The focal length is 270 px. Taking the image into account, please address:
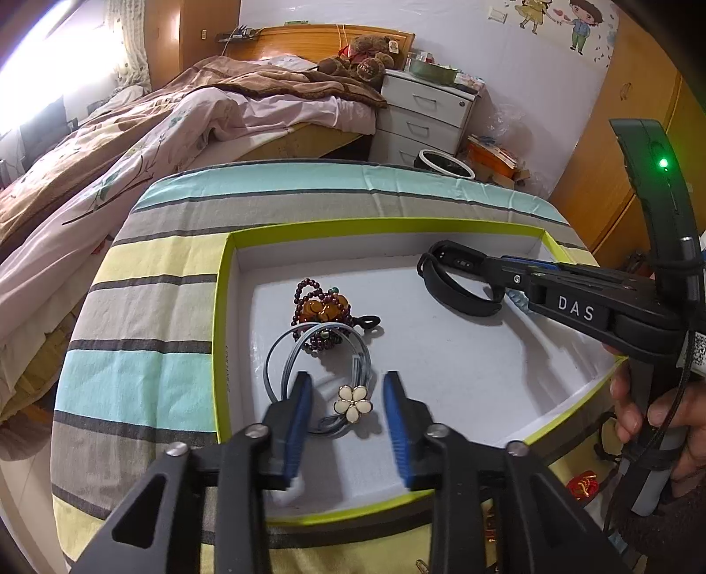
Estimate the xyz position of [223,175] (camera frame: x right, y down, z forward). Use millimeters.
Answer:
(-130, -137, 232)

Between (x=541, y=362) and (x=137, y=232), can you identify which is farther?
(x=137, y=232)

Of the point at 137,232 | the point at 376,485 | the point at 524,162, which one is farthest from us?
the point at 524,162

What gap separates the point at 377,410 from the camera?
12.8 centimetres

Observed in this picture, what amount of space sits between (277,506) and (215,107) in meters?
0.68

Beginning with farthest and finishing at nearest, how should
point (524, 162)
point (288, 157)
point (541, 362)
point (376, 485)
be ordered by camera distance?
point (524, 162)
point (288, 157)
point (541, 362)
point (376, 485)

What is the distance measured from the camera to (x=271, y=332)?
0.479 ft

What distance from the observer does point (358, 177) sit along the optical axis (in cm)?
25.4

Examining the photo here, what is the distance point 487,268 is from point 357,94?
106.6 cm

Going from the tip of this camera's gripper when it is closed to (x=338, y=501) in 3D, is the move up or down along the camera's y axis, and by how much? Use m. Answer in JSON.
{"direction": "down", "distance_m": 0.052}

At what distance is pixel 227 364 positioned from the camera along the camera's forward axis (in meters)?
0.11

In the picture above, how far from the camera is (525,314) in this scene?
0.592ft

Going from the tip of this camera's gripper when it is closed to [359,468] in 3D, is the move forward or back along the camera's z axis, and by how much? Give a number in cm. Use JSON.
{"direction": "back", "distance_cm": 2.0}

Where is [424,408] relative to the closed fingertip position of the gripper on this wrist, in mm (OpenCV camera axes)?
(27, 2, -38)

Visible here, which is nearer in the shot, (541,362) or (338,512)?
(338,512)

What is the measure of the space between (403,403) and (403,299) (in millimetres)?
87

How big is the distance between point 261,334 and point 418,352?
0.09 meters

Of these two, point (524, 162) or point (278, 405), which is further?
point (524, 162)

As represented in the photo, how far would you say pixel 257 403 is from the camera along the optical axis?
12.2 centimetres

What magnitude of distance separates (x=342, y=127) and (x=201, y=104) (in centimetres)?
58.3

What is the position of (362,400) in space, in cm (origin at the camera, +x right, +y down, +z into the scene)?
(0.5, 4.0, 11.4)

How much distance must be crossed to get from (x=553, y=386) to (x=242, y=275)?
0.23 metres

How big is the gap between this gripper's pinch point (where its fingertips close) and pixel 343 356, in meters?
0.02

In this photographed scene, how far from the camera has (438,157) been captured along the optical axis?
0.99m

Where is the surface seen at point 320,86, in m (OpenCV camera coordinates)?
(-0.112, -0.842, 0.768)

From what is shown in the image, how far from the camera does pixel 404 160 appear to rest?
1.11 meters

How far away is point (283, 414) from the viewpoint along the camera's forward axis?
88 mm
